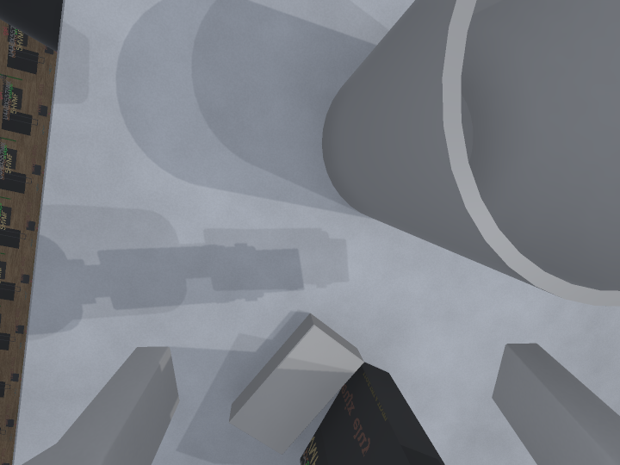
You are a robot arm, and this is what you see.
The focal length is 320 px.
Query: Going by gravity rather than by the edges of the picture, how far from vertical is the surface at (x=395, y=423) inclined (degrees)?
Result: Roughly 0°.
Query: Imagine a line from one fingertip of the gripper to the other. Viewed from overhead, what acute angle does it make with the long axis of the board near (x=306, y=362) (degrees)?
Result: Roughly 49°.
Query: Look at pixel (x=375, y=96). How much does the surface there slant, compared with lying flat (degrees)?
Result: Roughly 90°.
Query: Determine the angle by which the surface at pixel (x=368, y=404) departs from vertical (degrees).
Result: Roughly 0°.
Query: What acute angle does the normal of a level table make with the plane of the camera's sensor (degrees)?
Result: Roughly 77°.
